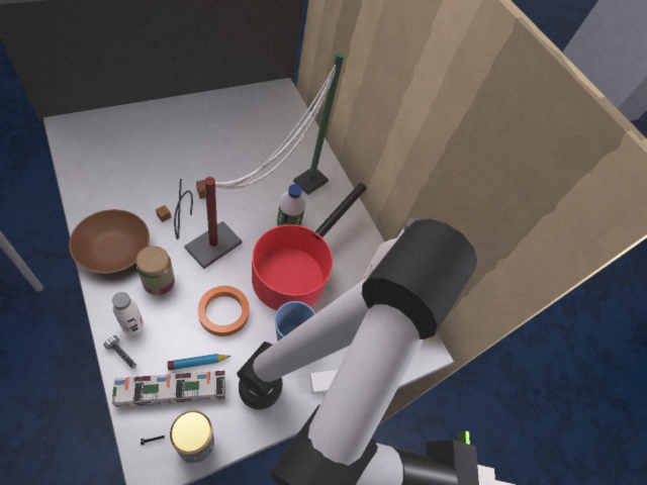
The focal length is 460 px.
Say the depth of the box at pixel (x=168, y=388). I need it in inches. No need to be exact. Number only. 33
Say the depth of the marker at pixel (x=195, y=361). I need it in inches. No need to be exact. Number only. 36
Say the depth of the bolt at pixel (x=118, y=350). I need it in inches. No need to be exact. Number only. 35
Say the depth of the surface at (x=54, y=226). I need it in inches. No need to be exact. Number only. 77
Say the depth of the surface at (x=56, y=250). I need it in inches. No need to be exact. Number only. 75
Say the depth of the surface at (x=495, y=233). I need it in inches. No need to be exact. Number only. 33
